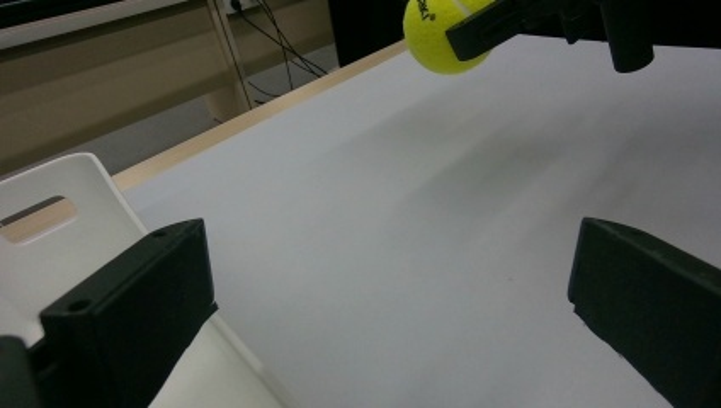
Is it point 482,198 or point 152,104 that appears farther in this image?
point 152,104

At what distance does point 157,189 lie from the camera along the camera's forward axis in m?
0.378

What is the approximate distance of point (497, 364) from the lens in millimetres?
197

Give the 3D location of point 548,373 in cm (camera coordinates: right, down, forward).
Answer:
(9.7, 8.8, 19.0)

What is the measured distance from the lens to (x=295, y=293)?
25.1cm

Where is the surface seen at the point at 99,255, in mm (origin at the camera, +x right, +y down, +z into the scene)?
(-199, 39, 279)

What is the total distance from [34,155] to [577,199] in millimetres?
1777

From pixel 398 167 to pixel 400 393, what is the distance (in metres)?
0.212

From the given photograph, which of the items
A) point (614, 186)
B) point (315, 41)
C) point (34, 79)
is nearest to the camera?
point (614, 186)

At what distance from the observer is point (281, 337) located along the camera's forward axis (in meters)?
0.225

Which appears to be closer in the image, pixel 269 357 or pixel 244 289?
pixel 269 357

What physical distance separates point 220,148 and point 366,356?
0.316 m

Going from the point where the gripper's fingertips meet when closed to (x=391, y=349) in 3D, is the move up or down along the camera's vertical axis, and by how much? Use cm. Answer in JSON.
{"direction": "down", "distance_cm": 7.6}

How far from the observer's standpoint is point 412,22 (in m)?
0.263

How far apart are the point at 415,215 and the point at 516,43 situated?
45.3cm

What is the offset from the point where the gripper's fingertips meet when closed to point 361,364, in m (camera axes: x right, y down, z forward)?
(-0.009, 0.082, 0.092)

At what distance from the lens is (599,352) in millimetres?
195

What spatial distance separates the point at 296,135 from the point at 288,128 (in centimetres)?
2.4

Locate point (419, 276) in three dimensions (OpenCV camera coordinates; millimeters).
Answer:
(39, 49, 250)

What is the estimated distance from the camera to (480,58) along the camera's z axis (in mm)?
252

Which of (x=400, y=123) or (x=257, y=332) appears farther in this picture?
(x=400, y=123)

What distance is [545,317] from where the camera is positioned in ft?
0.706

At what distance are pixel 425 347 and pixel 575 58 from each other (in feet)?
1.618

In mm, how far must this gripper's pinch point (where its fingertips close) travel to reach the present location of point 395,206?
198

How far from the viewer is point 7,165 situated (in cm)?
133.6

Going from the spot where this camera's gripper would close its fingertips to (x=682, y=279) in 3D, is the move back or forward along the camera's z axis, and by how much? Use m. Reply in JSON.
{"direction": "back", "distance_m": 0.051}

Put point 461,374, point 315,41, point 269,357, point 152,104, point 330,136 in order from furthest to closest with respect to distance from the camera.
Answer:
point 315,41 → point 152,104 → point 330,136 → point 269,357 → point 461,374
